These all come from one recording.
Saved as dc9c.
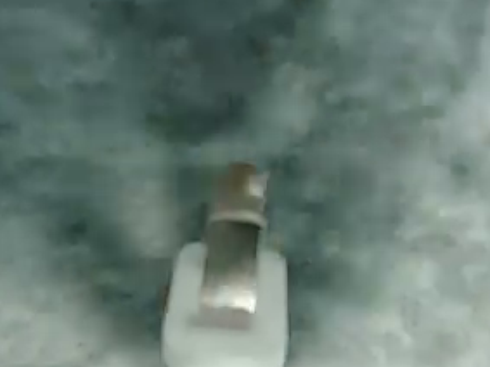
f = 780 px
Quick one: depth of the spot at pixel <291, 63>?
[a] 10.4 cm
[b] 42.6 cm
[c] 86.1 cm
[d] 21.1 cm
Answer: a
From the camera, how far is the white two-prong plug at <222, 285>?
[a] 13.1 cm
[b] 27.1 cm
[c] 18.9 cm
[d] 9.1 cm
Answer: d
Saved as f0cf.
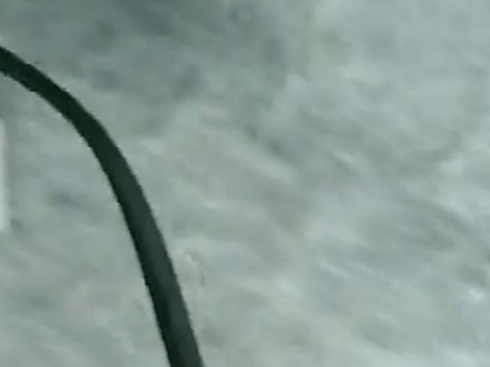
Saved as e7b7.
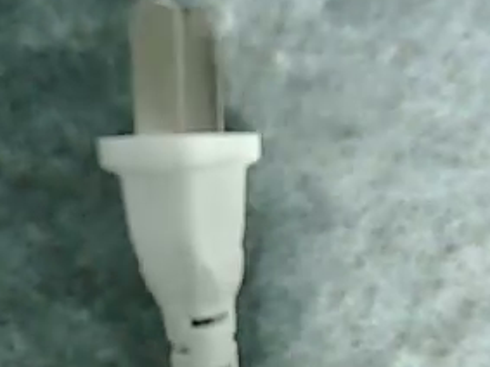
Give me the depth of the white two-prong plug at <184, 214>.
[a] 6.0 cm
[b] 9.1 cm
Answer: b
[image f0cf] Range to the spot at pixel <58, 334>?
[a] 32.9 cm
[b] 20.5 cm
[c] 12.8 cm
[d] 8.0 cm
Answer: b
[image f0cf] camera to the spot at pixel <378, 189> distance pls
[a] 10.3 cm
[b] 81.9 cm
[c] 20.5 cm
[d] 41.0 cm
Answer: c
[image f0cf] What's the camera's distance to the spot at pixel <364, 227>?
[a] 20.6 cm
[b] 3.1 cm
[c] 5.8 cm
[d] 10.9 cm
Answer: a
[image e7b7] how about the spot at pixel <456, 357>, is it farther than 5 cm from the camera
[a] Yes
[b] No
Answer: a
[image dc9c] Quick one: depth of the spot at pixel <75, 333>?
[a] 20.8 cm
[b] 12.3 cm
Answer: b
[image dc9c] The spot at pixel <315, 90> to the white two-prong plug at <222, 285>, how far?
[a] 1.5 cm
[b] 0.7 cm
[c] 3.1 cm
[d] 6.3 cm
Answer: c
